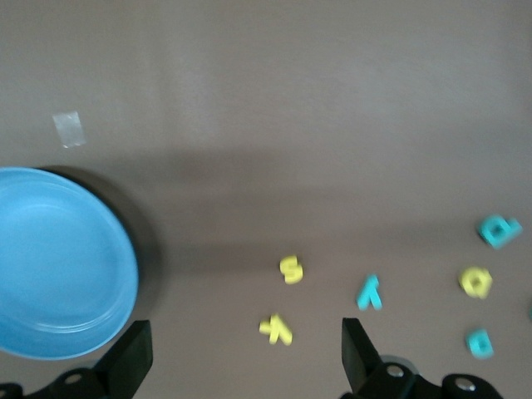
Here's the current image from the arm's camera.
Set the gripper width for the teal p-shaped letter seen at (499, 230): how wide is it?
A. 5.0 centimetres
B. 3.5 centimetres
=> B. 3.5 centimetres
How far off is the blue plate seen at (58, 262) from the yellow d-shaped letter seen at (475, 282)?
A. 125.8 centimetres
B. 24.6 centimetres
C. 73.0 centimetres
D. 42.3 centimetres
=> D. 42.3 centimetres
